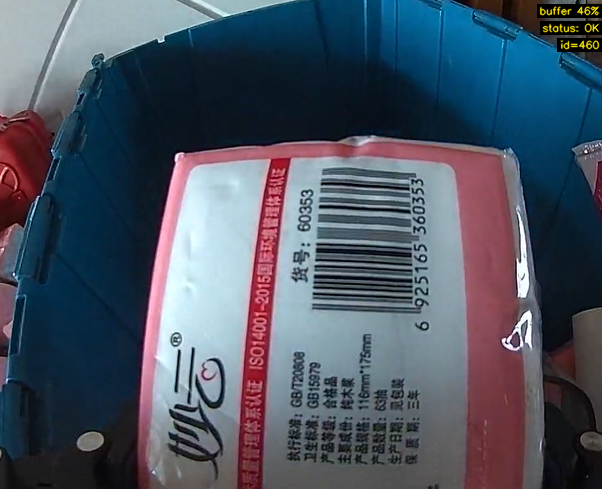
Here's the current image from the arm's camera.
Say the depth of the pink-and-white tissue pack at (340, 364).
7.2 cm

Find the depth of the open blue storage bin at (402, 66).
46.5 cm

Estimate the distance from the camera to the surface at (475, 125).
37.7 cm

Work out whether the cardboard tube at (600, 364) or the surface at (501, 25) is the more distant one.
the surface at (501, 25)

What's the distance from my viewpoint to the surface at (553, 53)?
24.4 cm

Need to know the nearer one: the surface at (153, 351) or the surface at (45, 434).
the surface at (153, 351)

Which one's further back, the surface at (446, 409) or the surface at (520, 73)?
the surface at (520, 73)

